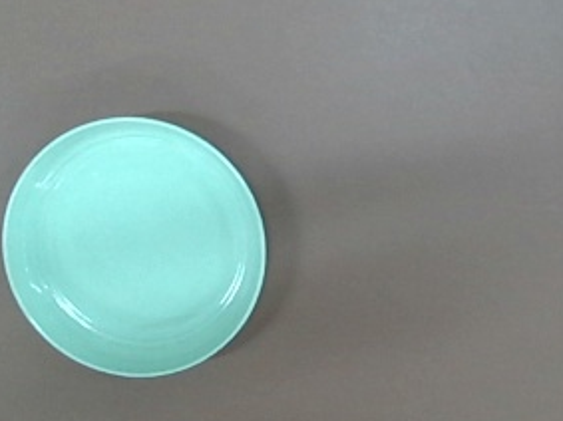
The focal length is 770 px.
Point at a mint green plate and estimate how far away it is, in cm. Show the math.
Position in the image: (132, 229)
Edge pixels: (2, 247), (265, 247)
Span in the image = 265 - 2 = 263 px
True span ~ 19.7 cm
Distance = focal length * true span / span in the image = 770 * 19.7 / 263 = 57.7 cm
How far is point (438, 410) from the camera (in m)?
0.610
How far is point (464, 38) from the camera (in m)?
0.570
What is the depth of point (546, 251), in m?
0.590
